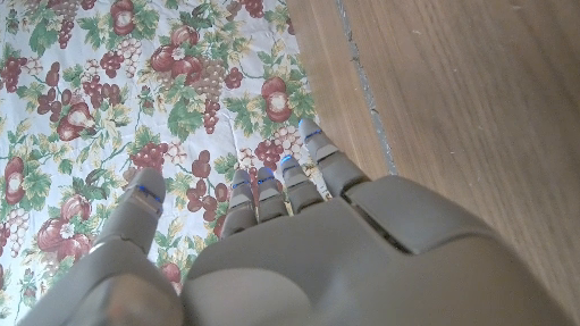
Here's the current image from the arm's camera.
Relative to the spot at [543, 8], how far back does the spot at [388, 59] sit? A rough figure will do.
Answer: 118 millimeters.
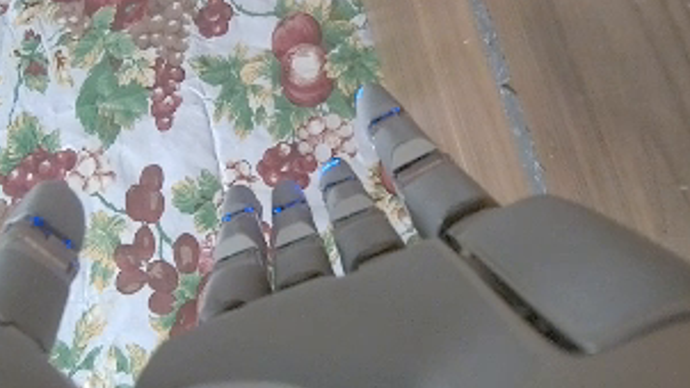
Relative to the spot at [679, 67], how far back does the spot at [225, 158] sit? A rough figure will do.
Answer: 348 millimeters.
